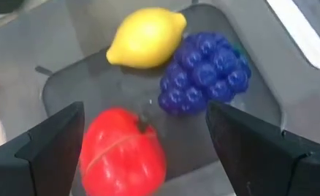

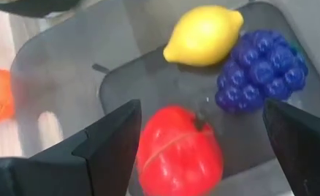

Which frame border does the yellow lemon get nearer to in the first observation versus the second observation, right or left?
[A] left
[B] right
A
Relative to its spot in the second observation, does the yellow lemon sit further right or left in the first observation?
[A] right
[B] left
B
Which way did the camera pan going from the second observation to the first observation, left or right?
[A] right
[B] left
A
